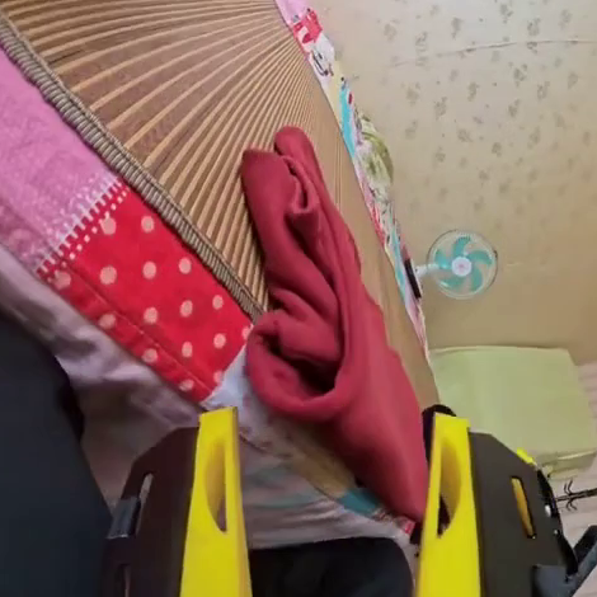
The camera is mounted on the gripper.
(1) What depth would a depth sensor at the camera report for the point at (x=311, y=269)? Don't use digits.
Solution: thirty-four centimetres
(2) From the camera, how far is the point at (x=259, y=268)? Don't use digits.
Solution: thirty-four centimetres
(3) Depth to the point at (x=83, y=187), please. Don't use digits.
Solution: eighteen centimetres
